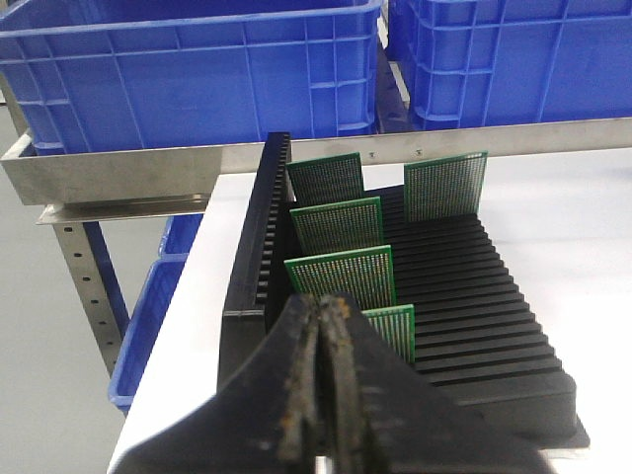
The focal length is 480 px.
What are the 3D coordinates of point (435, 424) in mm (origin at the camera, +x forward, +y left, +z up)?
(64, -16, -27)

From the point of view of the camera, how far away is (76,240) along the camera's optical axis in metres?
0.790

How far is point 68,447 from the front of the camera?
1.068 meters

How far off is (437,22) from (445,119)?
114mm

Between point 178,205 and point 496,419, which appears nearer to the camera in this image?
point 496,419

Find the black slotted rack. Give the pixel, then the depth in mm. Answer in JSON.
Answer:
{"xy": [474, 297], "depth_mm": 323}

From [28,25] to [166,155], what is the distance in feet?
0.733

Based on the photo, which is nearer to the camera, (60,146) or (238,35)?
(238,35)

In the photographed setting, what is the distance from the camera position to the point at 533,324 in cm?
29.4

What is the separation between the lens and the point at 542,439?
264 millimetres

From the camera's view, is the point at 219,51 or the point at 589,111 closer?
the point at 219,51

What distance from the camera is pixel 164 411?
30.1 cm

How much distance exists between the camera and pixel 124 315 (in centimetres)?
92.0

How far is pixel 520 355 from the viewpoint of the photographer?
0.275m

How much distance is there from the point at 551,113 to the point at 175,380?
501 mm

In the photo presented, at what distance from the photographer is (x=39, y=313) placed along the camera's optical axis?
1.462 metres

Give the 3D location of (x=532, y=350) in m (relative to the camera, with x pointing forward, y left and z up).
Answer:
(0.277, -0.123, -0.077)

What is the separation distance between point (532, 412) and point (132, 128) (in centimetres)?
49.3
